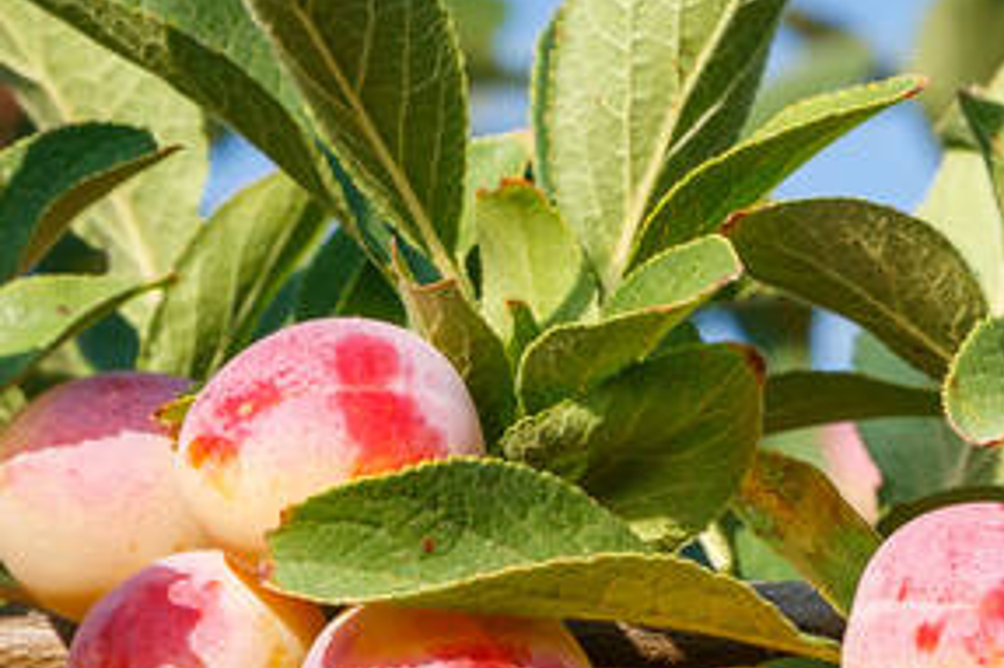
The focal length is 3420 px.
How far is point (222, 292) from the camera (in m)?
0.482
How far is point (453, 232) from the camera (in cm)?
44.1
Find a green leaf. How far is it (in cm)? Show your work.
Position in the image: (505, 557)
Opposite edges: (281, 529), (827, 648)
Apparent span = sqrt((827 - 281)^2 + (648 - 529)^2) = 559 px
True span ≈ 6.3 cm
Distance from the camera = focal length * true span / apparent span = 3420 * 6.3 / 559 = 38.5 cm
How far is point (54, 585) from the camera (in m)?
0.439
